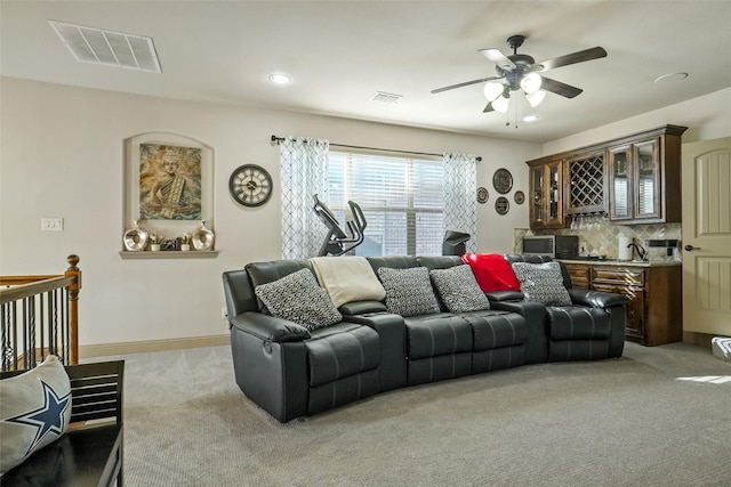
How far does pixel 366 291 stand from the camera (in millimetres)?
3217

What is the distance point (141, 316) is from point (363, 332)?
2587 mm

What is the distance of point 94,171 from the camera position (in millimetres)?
3826

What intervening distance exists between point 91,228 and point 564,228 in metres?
5.77

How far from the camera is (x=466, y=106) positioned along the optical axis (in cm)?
440

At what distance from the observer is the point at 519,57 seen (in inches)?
107

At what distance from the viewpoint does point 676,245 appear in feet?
14.0

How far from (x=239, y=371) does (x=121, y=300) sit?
1951 millimetres

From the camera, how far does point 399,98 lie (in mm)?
4148

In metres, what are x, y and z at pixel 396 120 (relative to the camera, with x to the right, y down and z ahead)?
(0.39, -1.51, 4.90)

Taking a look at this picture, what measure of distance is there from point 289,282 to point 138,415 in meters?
1.21

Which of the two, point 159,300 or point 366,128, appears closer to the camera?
point 159,300

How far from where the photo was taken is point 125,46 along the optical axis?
9.77 feet

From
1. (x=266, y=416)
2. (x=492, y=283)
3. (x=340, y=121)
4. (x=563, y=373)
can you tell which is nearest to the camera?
(x=266, y=416)

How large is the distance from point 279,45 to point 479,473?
9.91 feet

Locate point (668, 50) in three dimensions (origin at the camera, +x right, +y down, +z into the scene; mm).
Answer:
(2360, -1502, 3109)

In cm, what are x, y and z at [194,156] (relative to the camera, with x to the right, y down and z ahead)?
(-179, -91, 420)

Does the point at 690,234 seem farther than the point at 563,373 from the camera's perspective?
Yes

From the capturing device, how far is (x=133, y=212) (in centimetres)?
397

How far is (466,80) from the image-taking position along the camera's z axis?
3719 millimetres

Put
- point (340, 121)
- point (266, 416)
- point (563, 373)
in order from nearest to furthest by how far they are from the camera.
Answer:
point (266, 416) → point (563, 373) → point (340, 121)

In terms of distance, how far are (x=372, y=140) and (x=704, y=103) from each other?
3513 millimetres

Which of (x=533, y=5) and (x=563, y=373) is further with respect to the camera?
(x=563, y=373)
